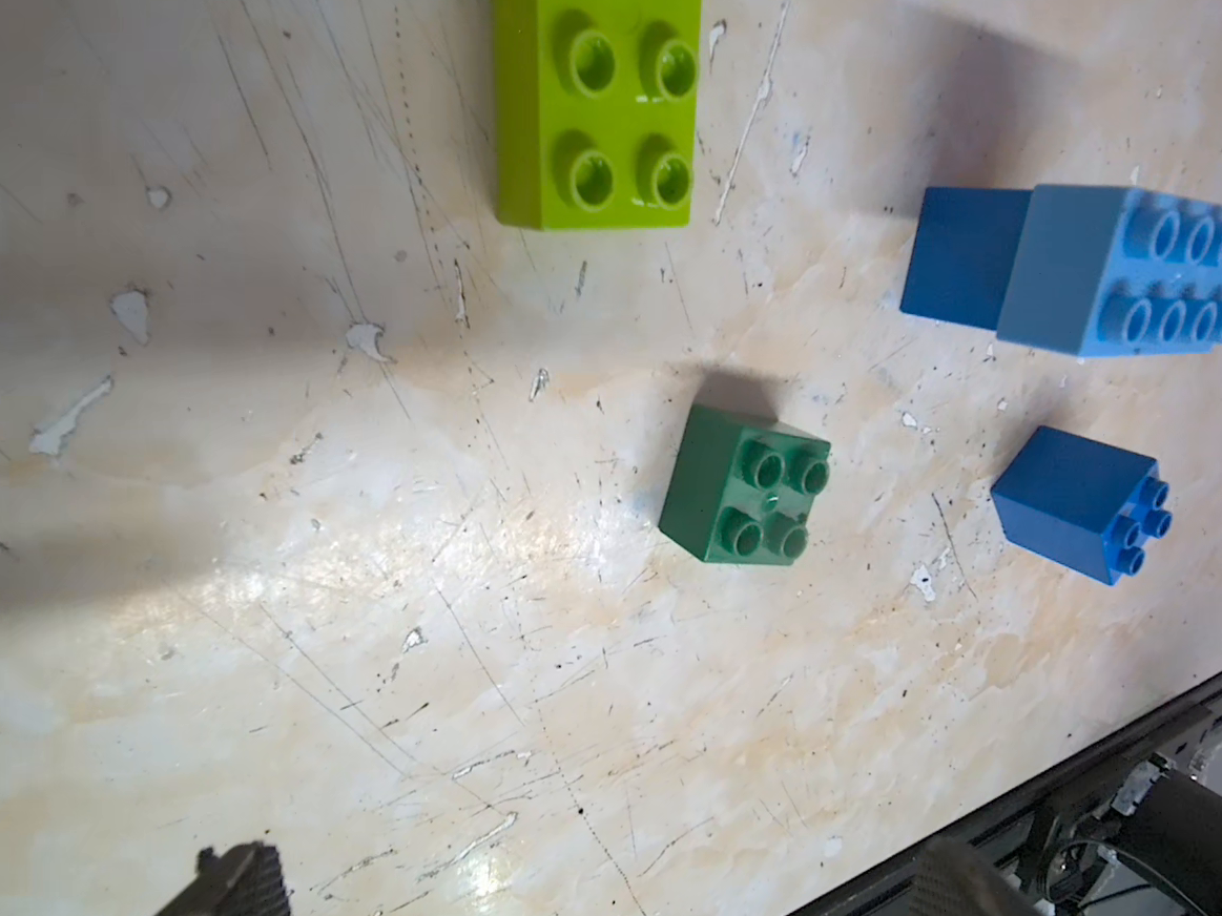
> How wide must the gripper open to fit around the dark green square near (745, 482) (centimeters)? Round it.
4
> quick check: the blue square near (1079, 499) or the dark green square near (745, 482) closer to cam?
dark green square
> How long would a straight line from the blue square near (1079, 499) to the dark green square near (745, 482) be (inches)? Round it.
6
